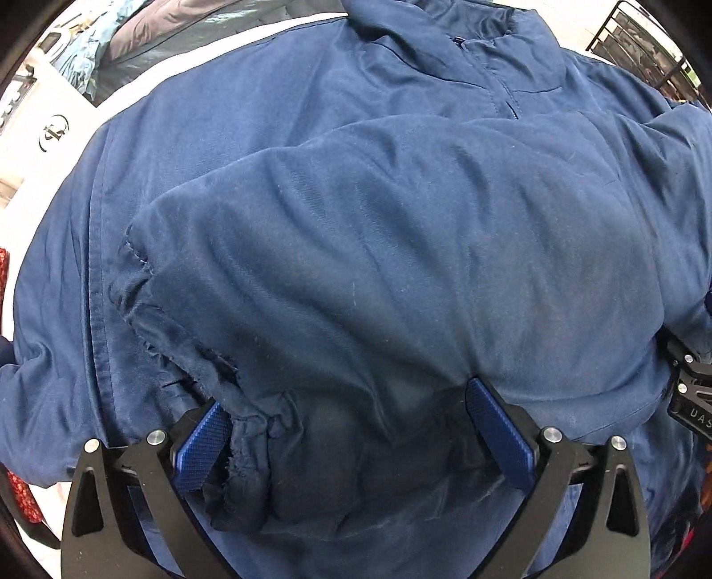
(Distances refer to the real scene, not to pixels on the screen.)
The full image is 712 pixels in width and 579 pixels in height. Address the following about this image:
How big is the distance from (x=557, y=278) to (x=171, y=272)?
0.157m

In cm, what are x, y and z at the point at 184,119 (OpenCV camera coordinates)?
(-9.6, -10.0, 10.6)

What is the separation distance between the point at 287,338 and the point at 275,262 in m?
0.027

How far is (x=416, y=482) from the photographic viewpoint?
0.089 m

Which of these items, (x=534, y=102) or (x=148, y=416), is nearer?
(x=148, y=416)

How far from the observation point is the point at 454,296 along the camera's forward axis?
0.095 meters

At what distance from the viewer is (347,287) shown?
0.291ft

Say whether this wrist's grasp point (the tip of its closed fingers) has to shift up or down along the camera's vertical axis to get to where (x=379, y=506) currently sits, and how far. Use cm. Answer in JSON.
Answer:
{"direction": "down", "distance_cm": 4.9}

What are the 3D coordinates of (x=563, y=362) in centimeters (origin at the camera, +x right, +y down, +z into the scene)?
(9.4, 2.9, 9.4)

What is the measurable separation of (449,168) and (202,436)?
0.135 metres

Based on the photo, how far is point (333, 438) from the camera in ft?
0.309

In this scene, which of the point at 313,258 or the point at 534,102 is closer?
the point at 313,258

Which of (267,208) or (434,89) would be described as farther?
(434,89)

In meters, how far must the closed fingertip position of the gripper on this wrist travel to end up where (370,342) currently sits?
0.042

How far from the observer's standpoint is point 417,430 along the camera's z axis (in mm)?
99

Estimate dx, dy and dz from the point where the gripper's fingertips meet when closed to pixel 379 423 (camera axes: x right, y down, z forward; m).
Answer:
(0.009, 0.013, -0.033)

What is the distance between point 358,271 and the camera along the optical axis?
0.296 ft

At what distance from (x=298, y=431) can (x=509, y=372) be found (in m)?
0.089

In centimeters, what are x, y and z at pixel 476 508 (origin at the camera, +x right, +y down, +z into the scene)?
(5.1, 8.8, 8.0)

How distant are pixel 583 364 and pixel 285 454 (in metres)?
0.138

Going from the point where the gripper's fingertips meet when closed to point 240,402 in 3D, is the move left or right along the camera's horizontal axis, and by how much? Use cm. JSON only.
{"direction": "left", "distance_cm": 4.3}

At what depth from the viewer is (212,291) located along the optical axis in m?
0.087

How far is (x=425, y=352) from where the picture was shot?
0.311 ft

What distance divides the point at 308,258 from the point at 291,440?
2.70 inches

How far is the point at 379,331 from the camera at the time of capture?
92 mm
